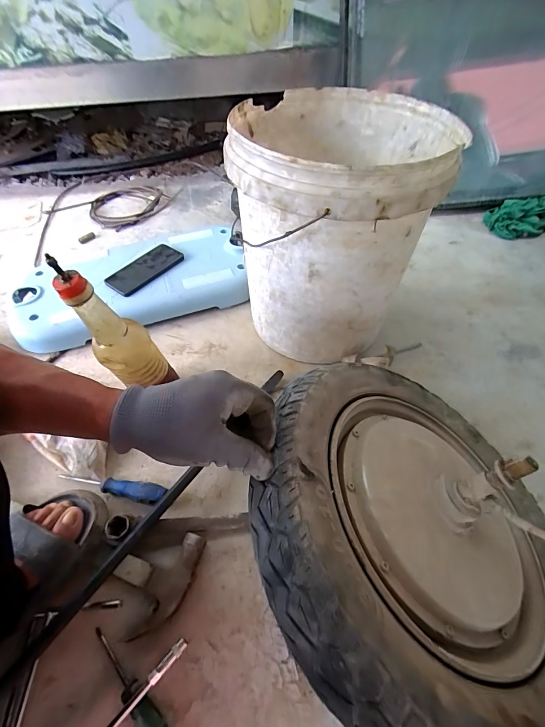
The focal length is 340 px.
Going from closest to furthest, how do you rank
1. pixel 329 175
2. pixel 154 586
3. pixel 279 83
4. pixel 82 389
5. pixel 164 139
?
1. pixel 82 389
2. pixel 329 175
3. pixel 154 586
4. pixel 279 83
5. pixel 164 139

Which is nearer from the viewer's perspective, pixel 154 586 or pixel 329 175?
pixel 329 175

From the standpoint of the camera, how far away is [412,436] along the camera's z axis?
0.394 m

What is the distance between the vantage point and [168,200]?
1.065 meters

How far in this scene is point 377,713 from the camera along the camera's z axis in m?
0.210

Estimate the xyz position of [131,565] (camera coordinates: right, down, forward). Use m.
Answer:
(-0.180, 0.258, 0.436)

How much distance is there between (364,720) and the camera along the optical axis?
8.46 inches

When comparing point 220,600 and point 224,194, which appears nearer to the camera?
point 220,600

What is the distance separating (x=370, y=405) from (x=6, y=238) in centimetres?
107.3

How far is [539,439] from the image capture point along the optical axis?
0.556m

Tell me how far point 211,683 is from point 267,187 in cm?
57.3

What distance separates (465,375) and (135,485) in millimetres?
599

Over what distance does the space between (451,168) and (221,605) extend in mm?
606

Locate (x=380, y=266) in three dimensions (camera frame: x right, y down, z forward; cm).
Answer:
(14.9, -13.5, 47.3)

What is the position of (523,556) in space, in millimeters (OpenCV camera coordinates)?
(269, 208, 367)

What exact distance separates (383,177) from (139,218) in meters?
0.825

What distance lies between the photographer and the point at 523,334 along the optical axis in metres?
0.689

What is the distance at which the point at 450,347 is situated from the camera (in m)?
0.679

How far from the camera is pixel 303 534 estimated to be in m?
0.250

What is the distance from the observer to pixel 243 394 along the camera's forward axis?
0.921 ft

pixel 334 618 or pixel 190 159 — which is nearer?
pixel 334 618

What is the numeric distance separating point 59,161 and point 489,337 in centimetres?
147.0

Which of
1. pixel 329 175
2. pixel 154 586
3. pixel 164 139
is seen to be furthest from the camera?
pixel 164 139
